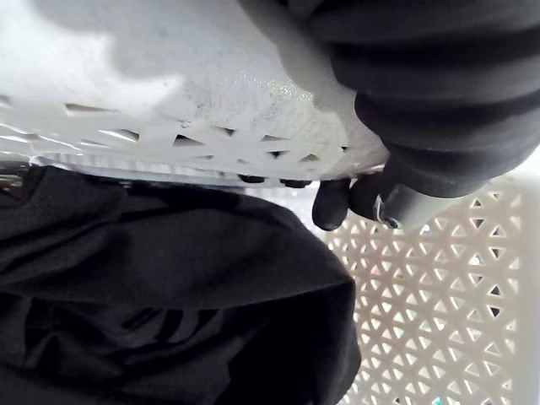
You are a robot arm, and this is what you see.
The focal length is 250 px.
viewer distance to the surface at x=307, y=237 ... 13.7 centimetres
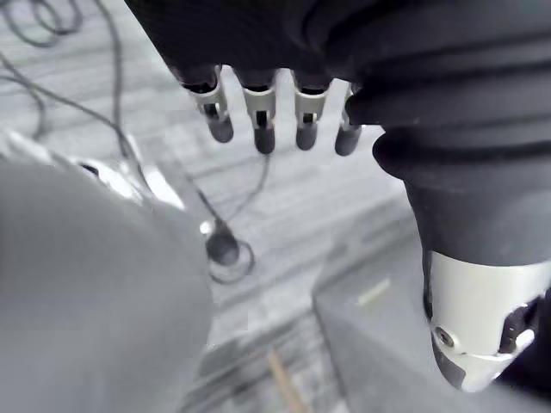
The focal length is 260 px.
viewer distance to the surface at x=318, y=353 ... 68.8 centimetres
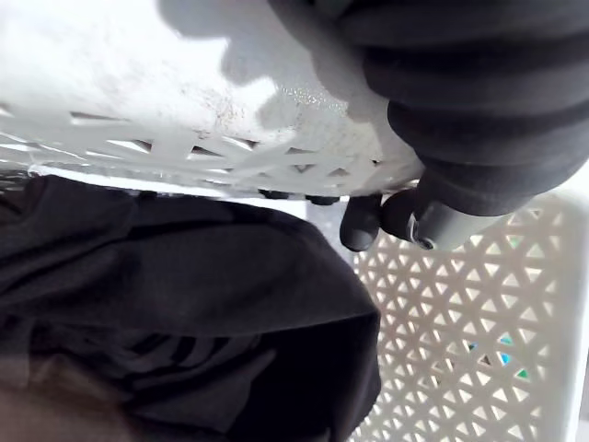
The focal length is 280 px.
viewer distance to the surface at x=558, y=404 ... 12.3 centimetres
